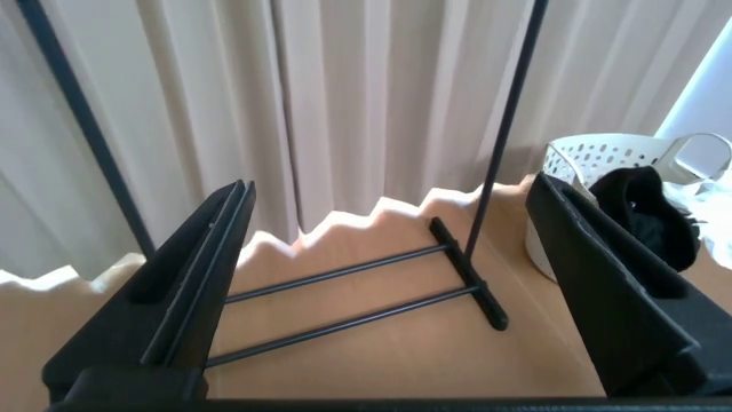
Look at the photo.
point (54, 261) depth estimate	100.2 centimetres
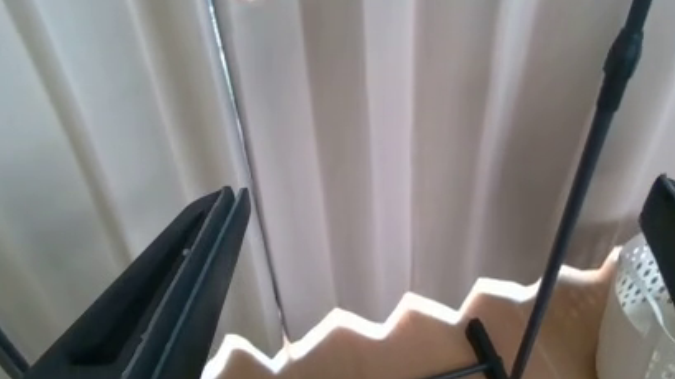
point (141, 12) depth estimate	73.4 centimetres
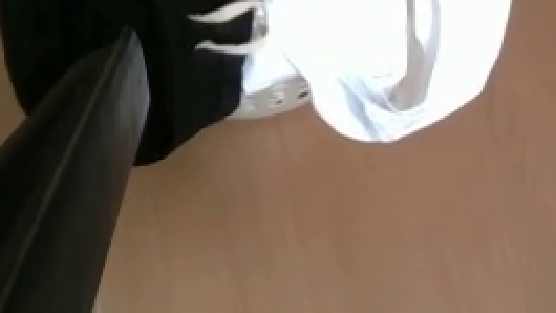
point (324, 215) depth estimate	79.6 centimetres
